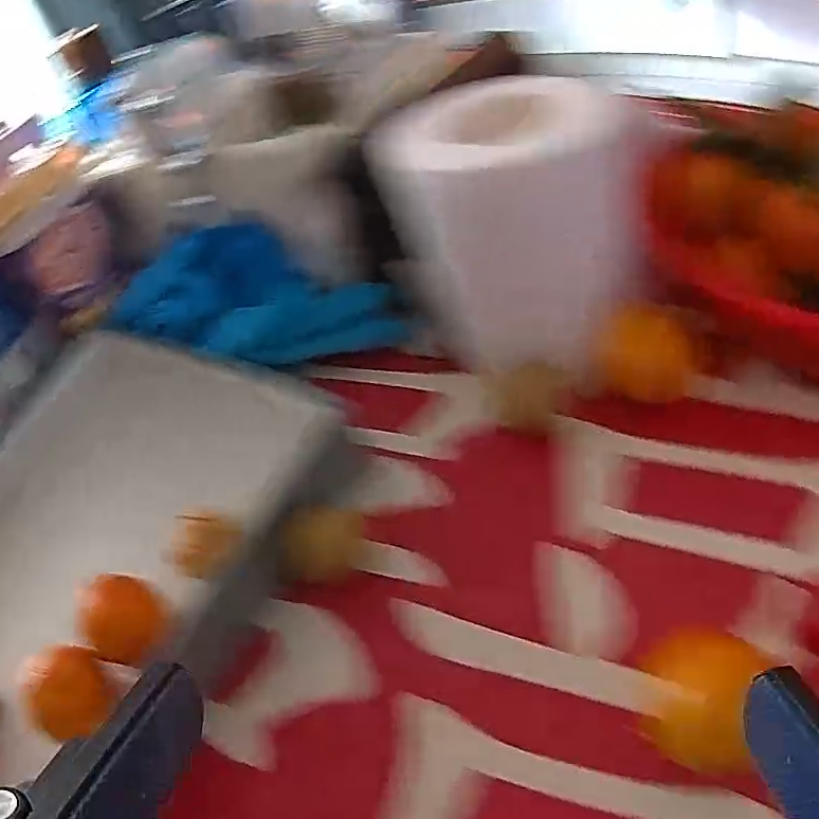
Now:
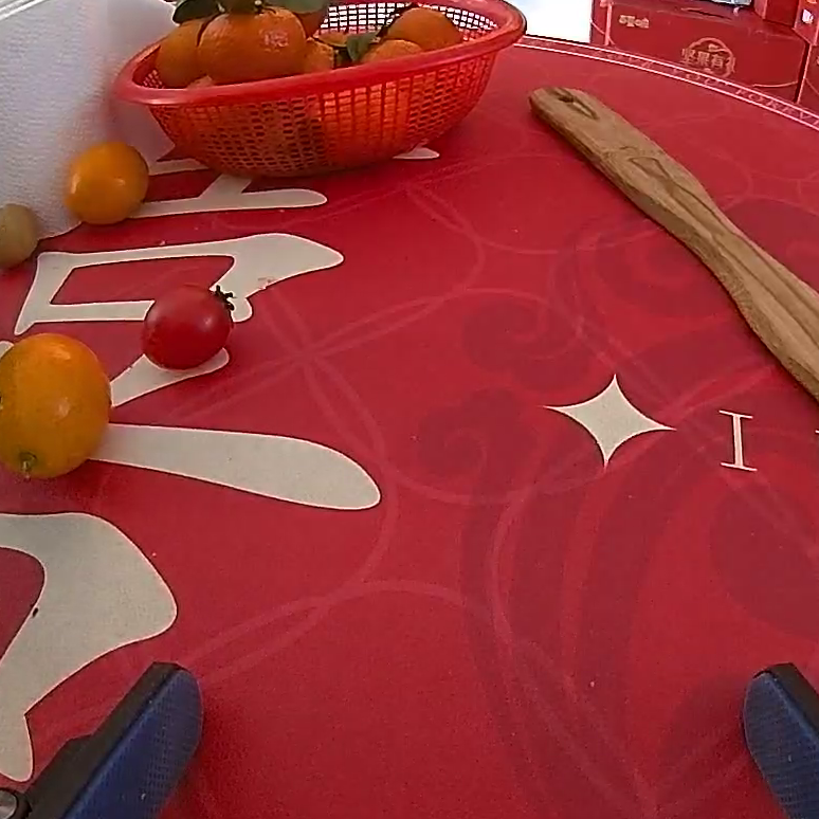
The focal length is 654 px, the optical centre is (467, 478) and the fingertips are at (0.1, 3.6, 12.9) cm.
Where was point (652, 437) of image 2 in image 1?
out of view
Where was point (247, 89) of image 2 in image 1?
out of view
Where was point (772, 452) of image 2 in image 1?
out of view
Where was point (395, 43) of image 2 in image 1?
out of view
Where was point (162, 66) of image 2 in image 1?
[691, 209]
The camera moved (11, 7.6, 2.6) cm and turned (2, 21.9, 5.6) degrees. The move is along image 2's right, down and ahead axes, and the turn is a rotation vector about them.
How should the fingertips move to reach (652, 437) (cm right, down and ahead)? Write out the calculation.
Match in image 1: out of view, so can't triangulate
Depth by eye ≈ 14.8 cm
Right of the camera = (x - centre x) · depth / focal length = (652 - 467) · 14.8 / 654 = 4.2 cm
Down from the camera = (y - centre y) · depth / focal length = (437 - 478) · 14.8 / 654 = -0.9 cm
From the fingertips = (right, down, depth) - fingertips = (4.2, -0.9, 14.8) - (0.1, 3.6, 12.9) = (4.1, -4.5, 1.9) cm
If I closed now, would that point be between the fingertips? no
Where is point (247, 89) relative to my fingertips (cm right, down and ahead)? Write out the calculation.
Match in image 1: out of view, so can't triangulate
Depth by eye ≈ 16.7 cm
Right of the camera ≈ -6.8 cm
Down from the camera ≈ -12.0 cm
From the fingertips = (right, down, depth) - fingertips = (-6.8, -12.0, 16.7) - (0.1, 3.6, 12.9) = (-6.9, -15.6, 3.8) cm
If I closed now, would that point be between the fingertips? no
